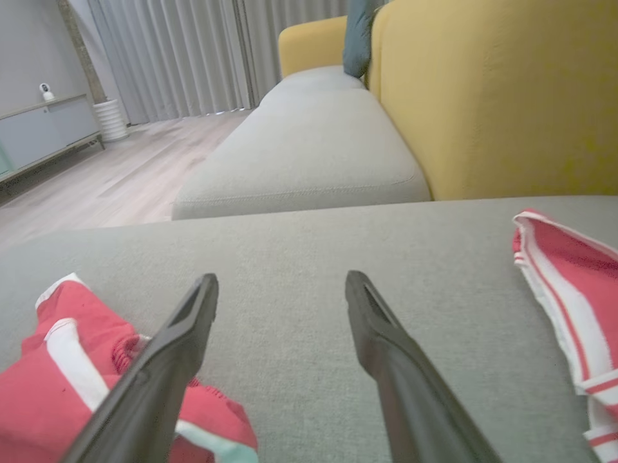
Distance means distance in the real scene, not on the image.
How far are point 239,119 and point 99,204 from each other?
73.31 inches

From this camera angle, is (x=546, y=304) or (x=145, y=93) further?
(x=145, y=93)

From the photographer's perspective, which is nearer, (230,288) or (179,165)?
(230,288)

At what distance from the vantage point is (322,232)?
16.15 inches

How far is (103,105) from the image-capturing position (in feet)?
10.013

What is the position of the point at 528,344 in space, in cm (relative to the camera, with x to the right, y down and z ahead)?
(16.2, 8.4, 24.1)

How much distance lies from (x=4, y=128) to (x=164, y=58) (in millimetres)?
2086

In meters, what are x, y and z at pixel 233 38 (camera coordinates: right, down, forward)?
(-0.801, -2.030, 3.416)

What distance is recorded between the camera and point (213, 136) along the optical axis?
2764mm

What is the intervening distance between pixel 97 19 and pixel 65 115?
5.467ft

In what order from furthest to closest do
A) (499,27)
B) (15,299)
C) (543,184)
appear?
1. (543,184)
2. (499,27)
3. (15,299)

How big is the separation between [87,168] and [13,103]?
2.815ft

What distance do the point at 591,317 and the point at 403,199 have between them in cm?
44.6

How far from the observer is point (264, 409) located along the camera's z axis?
213mm

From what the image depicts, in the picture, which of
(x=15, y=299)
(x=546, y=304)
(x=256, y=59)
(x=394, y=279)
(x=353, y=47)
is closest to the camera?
(x=546, y=304)

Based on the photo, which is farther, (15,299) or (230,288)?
(15,299)

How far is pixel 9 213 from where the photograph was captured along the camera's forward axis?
176.8 cm

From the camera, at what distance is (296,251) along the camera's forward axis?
374mm

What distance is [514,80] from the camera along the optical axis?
0.487m

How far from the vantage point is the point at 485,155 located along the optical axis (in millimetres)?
550

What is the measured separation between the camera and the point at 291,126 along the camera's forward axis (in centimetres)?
99.3

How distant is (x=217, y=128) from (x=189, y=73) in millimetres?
1176

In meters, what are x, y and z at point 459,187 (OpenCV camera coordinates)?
(0.268, -0.077, 0.600)
